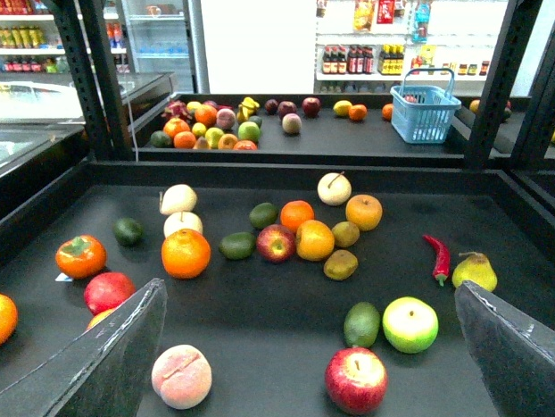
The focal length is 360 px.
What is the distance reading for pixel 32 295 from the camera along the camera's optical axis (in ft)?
2.22

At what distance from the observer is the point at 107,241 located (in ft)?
2.71

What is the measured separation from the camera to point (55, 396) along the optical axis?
0.195 feet

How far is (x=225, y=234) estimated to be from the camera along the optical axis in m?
0.86

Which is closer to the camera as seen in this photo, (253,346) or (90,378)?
(90,378)

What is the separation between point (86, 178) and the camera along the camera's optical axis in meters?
1.05

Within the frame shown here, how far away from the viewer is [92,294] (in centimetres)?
59.0

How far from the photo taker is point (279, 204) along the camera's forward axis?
3.237 feet

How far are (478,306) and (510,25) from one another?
1.06 meters

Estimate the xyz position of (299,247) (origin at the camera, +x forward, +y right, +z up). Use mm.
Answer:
(748, 46, -83)

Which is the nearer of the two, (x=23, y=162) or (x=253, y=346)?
(x=253, y=346)

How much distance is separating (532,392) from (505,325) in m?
0.01

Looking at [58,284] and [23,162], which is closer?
[58,284]

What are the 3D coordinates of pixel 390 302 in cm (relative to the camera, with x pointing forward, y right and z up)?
(65.5, 21.0, -17.4)

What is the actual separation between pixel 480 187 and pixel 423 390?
2.355 ft

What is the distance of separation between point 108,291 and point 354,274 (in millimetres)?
459

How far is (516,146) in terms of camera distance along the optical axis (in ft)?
3.50

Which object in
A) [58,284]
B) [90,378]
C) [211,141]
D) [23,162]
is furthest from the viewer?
[211,141]

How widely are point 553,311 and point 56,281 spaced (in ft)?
3.12

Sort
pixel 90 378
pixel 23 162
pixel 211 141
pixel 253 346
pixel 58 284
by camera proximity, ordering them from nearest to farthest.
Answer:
1. pixel 90 378
2. pixel 253 346
3. pixel 58 284
4. pixel 23 162
5. pixel 211 141

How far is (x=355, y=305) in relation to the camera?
59.5 centimetres

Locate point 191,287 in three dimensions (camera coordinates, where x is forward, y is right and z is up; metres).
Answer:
(0.695, -0.169, -0.154)

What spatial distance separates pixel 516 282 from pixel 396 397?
0.39 metres
